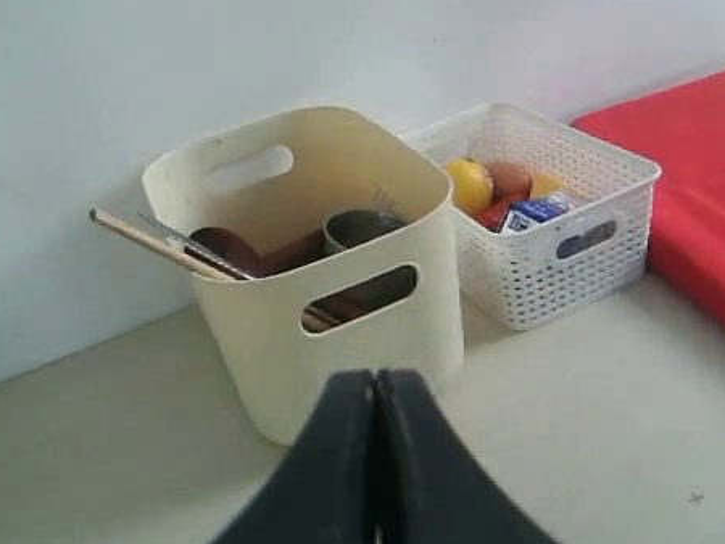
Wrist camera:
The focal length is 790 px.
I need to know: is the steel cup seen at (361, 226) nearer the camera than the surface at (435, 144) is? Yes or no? Yes.
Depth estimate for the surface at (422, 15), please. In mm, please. 669
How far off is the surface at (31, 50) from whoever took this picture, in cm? 54.5
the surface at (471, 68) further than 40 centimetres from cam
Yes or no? Yes.
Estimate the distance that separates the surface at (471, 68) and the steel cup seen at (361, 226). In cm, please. 23.0
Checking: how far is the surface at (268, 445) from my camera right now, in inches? 20.9
